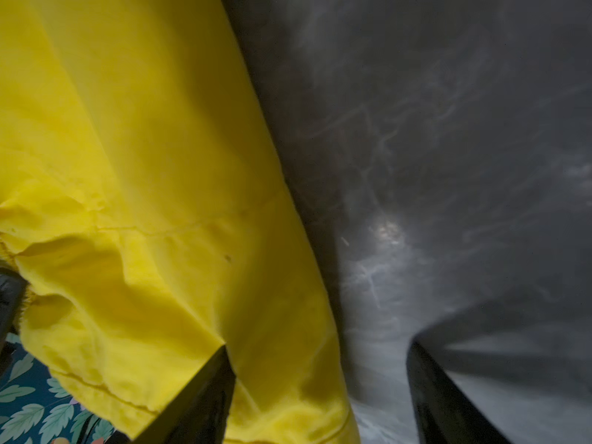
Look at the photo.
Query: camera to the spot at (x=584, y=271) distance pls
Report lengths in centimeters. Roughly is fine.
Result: Approximately 5 centimeters.
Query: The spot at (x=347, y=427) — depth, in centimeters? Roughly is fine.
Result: It's about 10 centimeters away.
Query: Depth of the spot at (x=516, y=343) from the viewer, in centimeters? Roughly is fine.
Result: 7 centimeters, roughly.
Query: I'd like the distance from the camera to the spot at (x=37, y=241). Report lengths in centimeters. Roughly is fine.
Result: Estimated at 15 centimeters.
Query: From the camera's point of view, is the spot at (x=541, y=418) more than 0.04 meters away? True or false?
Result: true
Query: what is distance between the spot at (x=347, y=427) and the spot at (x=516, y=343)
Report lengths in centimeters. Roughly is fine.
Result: Approximately 7 centimeters.
